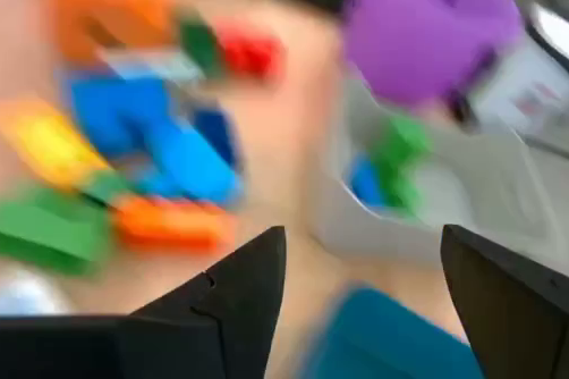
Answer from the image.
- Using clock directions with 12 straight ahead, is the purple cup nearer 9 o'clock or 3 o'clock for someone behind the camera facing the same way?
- 3 o'clock
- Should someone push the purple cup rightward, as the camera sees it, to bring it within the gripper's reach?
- no
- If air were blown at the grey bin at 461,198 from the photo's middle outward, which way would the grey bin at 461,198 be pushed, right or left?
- right
